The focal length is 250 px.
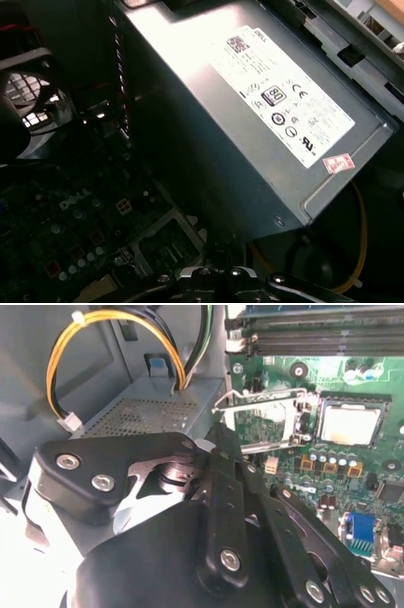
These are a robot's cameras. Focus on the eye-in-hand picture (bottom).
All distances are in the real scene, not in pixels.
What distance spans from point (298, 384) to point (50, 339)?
0.571 feet

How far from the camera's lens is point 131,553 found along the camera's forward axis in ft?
0.214

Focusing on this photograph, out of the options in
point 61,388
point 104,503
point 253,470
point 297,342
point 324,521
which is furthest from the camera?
point 324,521

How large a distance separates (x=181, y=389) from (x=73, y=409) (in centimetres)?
8.6

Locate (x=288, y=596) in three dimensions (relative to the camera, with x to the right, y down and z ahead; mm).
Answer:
(24, 39, 68)

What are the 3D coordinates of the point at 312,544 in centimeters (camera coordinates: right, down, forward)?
(4.6, 3.7, 10.2)

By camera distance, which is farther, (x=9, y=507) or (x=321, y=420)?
(x=321, y=420)

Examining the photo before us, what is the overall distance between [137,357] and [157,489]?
156mm

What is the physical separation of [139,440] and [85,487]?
36 millimetres

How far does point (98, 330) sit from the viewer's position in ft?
0.663

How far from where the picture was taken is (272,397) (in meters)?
0.190

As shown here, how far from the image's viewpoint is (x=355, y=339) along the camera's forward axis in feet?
0.466

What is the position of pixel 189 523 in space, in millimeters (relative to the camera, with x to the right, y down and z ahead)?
(-4, 22, 82)

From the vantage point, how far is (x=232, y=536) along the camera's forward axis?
2.90 inches

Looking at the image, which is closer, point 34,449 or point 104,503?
point 104,503

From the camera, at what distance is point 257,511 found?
3.97 inches

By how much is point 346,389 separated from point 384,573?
17.3 centimetres

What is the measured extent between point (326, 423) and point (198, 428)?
0.093 m

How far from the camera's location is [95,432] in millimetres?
181

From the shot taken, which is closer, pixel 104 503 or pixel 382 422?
pixel 104 503

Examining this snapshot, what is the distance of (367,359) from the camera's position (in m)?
0.151

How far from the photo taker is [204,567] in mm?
65

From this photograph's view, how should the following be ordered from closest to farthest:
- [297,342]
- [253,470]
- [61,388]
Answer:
[253,470]
[297,342]
[61,388]
